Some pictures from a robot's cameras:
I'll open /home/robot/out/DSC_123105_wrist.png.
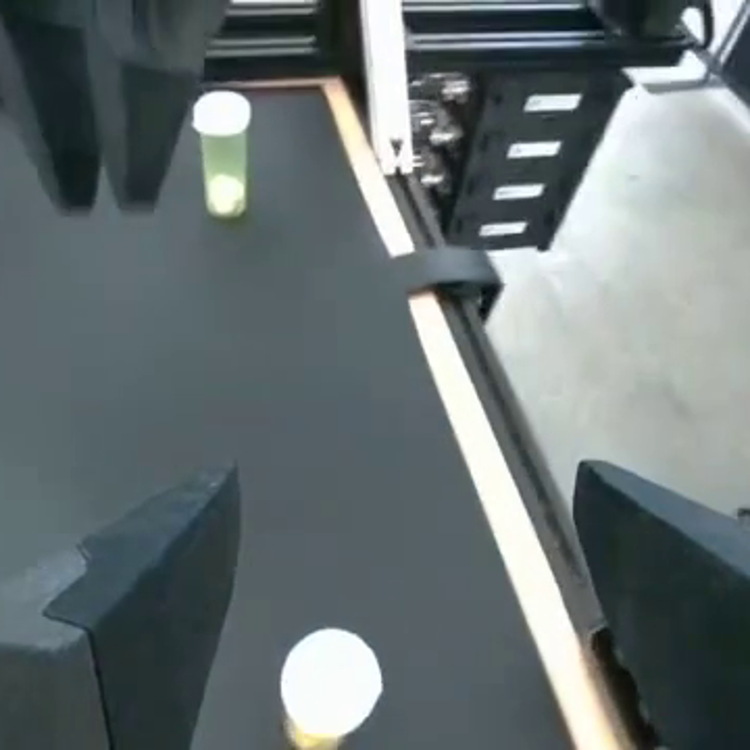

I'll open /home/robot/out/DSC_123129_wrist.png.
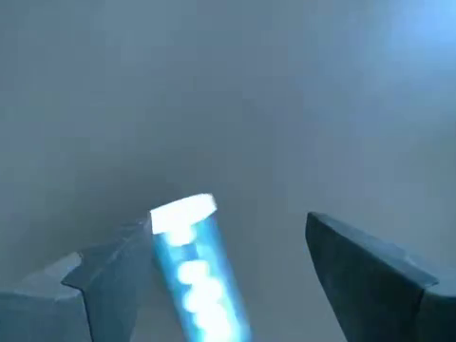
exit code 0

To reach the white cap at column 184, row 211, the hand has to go left.
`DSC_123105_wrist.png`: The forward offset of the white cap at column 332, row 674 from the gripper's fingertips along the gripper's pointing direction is 0.05 metres.
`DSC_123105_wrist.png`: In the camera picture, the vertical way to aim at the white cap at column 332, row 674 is down.
